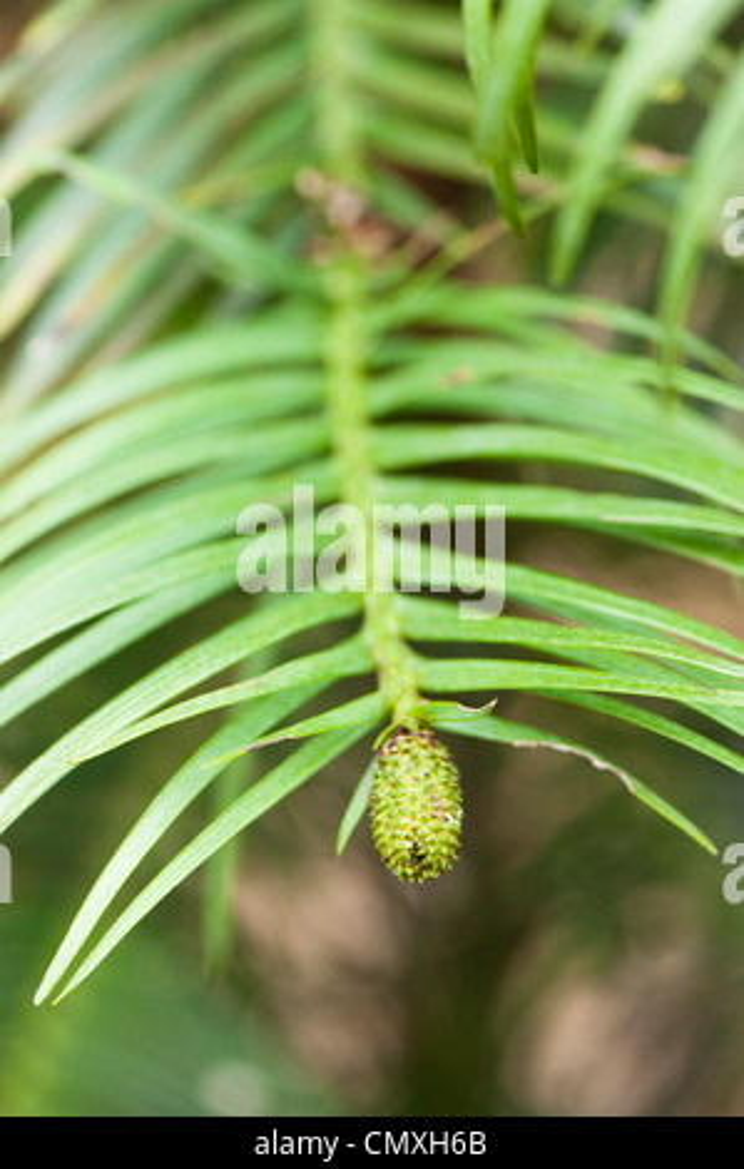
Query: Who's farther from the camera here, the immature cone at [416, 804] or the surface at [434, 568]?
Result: surface at [434, 568]
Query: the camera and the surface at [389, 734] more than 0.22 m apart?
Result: yes
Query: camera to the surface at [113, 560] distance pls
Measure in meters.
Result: 0.330
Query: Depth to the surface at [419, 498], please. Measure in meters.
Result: 0.348
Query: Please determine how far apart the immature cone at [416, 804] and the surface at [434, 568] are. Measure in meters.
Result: 0.063
